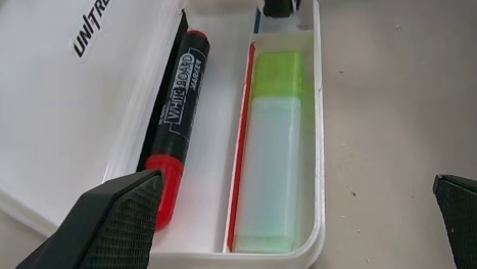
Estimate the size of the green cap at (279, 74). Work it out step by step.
Actual span ≈ 2.5 cm
Edges: (254, 74), (302, 74)
Span in the image = 302 - 254 = 48 px
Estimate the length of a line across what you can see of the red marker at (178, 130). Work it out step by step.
Actual span ≈ 1.5 cm
Edges: (158, 125), (190, 133)
Span in the image = √((190 - 158)² + (133 - 125)²) = 33 px
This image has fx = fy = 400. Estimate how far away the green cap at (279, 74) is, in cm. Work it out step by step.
Distance = focal length × actual span / span in the image = 400 × 2.5 / 48 = 20.8 cm
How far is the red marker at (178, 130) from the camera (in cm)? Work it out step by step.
Distance = focal length × actual span / span in the image = 400 × 1.5 / 33 = 18.2 cm
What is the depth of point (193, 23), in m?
0.261
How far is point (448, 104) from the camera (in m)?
0.201
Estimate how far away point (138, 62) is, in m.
0.212
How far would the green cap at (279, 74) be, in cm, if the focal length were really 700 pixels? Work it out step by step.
Distance = focal length × actual span / span in the image = 700 × 2.5 / 48 = 36.5 cm
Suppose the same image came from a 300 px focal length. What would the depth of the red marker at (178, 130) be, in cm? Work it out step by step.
Distance = focal length × actual span / span in the image = 300 × 1.5 / 33 = 13.6 cm
